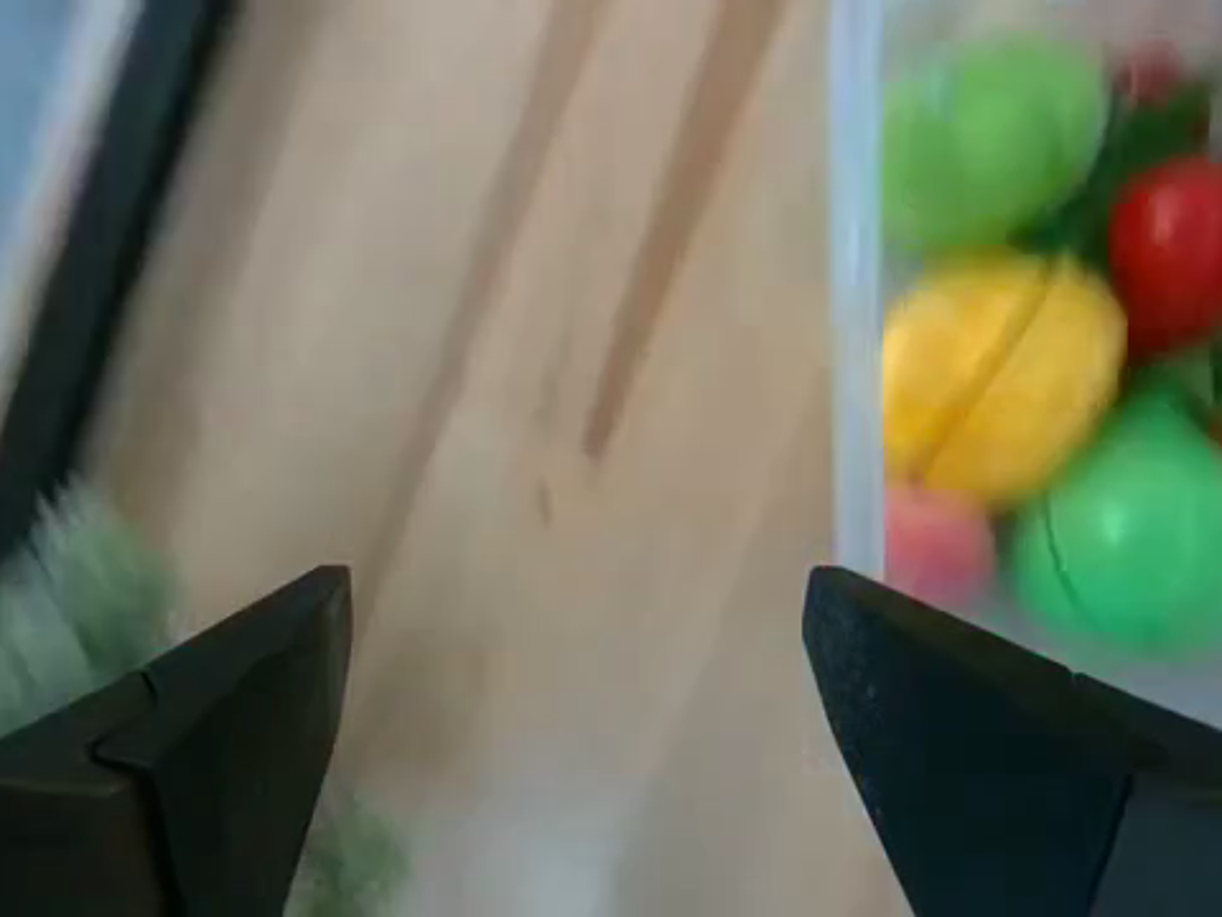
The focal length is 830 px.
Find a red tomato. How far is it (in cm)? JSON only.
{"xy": [1187, 220], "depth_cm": 16.1}
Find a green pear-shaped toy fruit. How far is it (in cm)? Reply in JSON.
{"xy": [1146, 546], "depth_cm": 16.1}
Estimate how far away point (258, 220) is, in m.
0.23
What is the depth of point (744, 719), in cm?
22.0
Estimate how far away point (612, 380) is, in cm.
22.1
